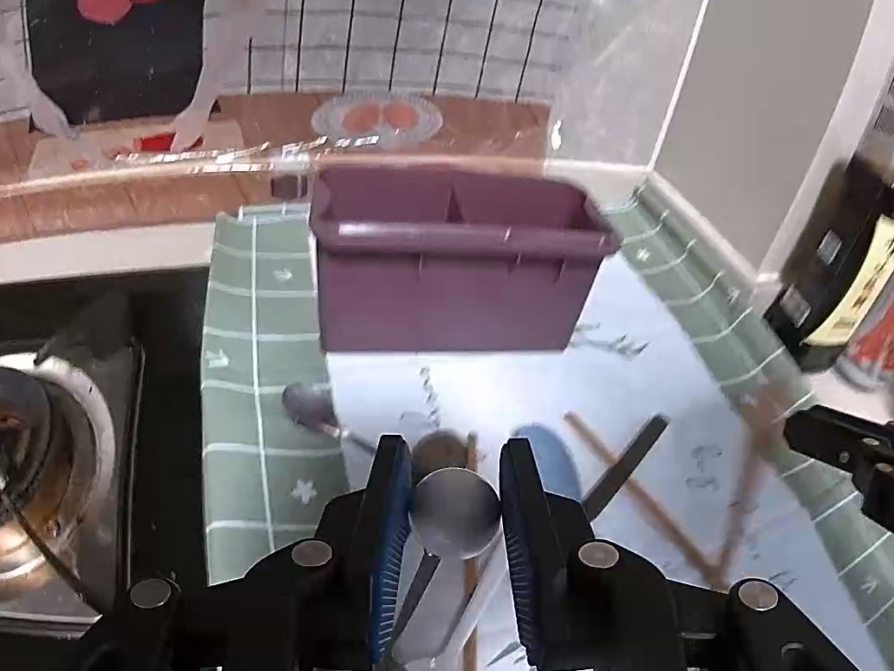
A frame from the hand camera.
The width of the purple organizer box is 5.0 inches.
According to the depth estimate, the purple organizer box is 12.6 inches from the camera.
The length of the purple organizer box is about 7.1 inches.
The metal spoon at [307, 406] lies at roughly 12.6 inches from the camera.
